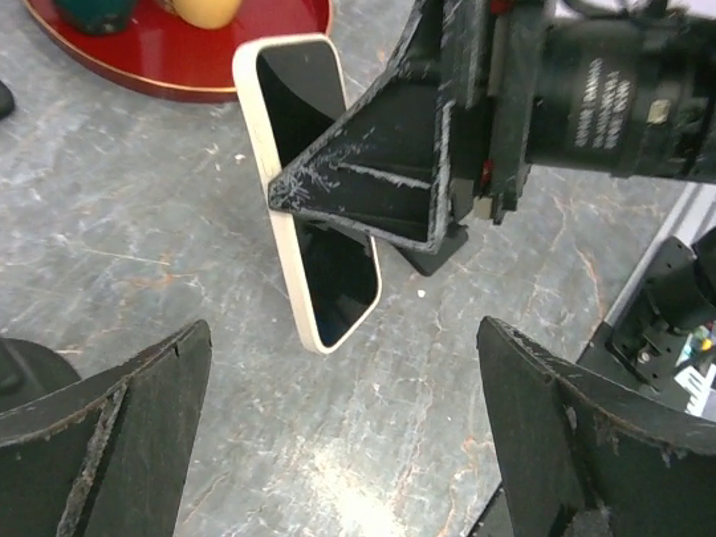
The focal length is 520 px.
how far away is the point at (629, 191) from the point at (138, 133)
(in mm) Return JSON. Answer: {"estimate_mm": 554}
Give the depth of the point at (170, 471) relative to the camera. (in mm) Return JSON. Answer: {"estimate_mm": 115}
the depth at the point at (138, 133)? (in mm) Return JSON. Answer: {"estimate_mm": 439}
Check whether the distance from the camera to the point at (182, 481) is below 80 millimeters. Return JSON. Answer: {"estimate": false}
The point at (309, 52): more than 400 millimeters from the lens or not? Return JSON. Answer: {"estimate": false}
How far away does the point at (629, 191) sit from the point where this was shot? (in mm) Return JSON. Answer: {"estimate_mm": 633}
depth from camera for the point at (511, 276)
(in mm) Return JSON. Answer: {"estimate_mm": 511}
